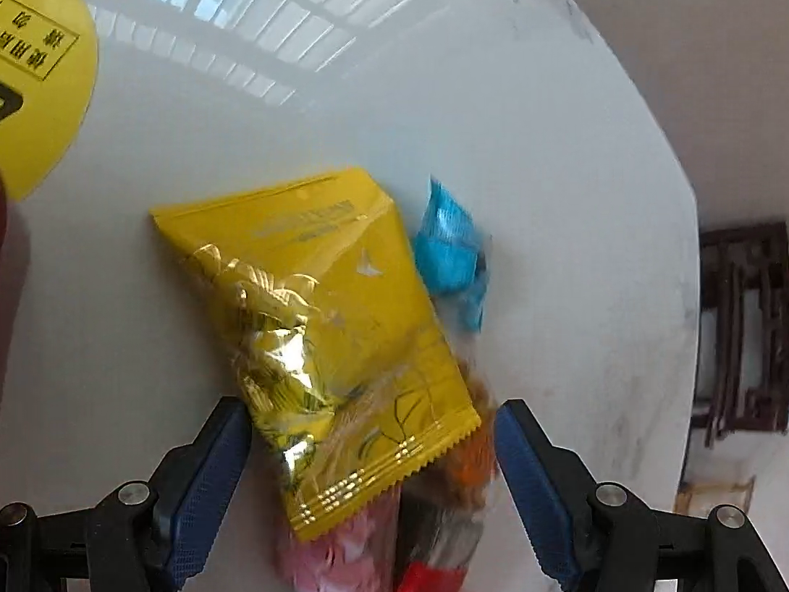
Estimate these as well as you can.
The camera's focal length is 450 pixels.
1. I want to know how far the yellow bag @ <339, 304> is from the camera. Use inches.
Around 4.7 in.
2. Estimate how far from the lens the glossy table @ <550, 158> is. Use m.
Roughly 0.247 m from the viewpoint.
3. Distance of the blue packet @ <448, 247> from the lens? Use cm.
Maybe 15.4 cm.
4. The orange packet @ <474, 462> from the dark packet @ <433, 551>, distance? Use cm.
Estimated: 4.0 cm.
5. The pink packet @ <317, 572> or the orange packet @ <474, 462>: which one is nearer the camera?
The pink packet, it seems.
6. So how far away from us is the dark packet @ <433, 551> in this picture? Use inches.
Somewhere near 4.9 in.
